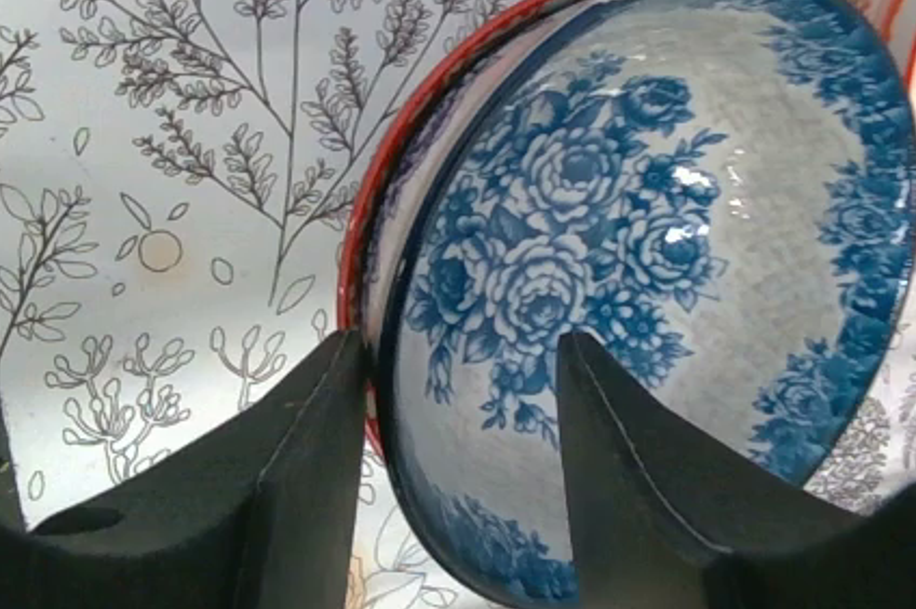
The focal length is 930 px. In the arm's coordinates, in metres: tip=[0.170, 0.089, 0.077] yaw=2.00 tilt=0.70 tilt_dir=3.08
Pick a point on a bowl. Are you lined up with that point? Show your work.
Bowl: at (668, 208)
Spot straight below the gripper: (410, 282)
Error right in the image ≈ 0.062 m
Error up in the image ≈ 0.007 m
Image right, in the arm's axes = (cos(yaw), sin(yaw)) = (cos(2.00), sin(2.00)) = (-0.416, 0.909)
Image up, in the arm's axes = (-sin(yaw), cos(yaw)) = (-0.909, -0.416)
Move = error right × image right + error up × image up = 0.062 × (-0.416, 0.909) + 0.007 × (-0.909, -0.416) = (-0.032, 0.053) m
Goal = tip + move = (0.170, 0.089) + (-0.032, 0.053) = (0.138, 0.142) m
Distance to move = √((-0.032)² + 0.053²) = 0.062 m
Lined up (within 0.02 m)? 0.062 ≥ 0.02, so no
